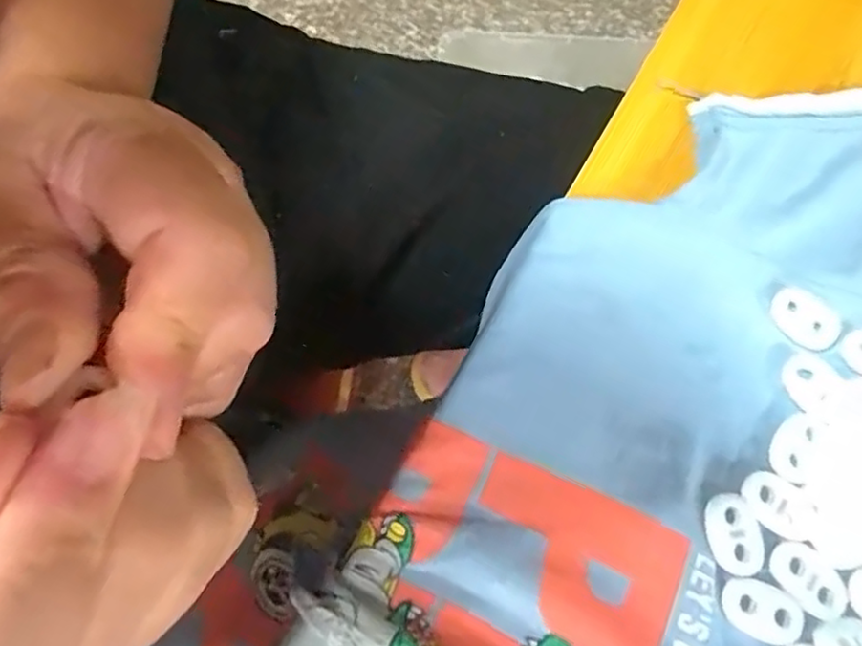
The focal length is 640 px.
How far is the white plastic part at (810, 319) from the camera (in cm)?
21.6
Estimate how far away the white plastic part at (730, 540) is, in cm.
19.3
